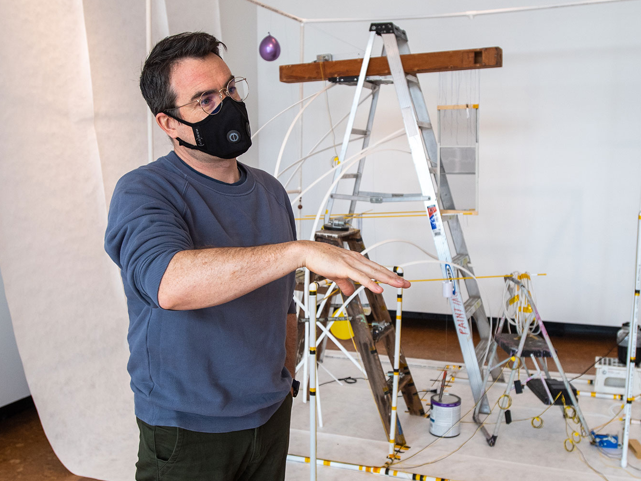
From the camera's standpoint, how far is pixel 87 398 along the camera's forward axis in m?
3.33

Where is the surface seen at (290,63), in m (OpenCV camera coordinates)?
(-0.27, -1.65, 5.85)

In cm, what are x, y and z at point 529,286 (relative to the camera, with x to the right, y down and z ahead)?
(168, 37, 475)

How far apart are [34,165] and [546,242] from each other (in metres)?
3.89

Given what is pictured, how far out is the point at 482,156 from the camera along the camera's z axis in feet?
17.3

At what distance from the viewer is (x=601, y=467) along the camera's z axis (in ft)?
9.29

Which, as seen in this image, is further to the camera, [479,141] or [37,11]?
[479,141]

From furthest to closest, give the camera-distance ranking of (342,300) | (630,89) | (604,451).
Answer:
(630,89) → (342,300) → (604,451)

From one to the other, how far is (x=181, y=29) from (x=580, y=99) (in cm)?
311

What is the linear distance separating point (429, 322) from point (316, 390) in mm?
3300

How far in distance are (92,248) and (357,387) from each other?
1881 mm

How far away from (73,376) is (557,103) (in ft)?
13.4

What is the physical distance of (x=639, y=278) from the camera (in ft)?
9.42

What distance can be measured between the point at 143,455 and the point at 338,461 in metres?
1.79

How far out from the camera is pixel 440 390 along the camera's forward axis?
12.0 feet

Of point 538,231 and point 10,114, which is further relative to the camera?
point 538,231

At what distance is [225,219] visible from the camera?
4.30 ft

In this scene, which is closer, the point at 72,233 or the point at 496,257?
the point at 72,233

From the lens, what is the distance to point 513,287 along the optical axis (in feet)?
11.3

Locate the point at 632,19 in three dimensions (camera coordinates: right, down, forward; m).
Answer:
(2.44, -1.73, 4.67)

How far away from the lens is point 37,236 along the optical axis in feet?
10.4

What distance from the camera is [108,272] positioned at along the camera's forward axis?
138 inches

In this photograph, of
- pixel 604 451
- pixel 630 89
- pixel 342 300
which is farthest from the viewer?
pixel 630 89
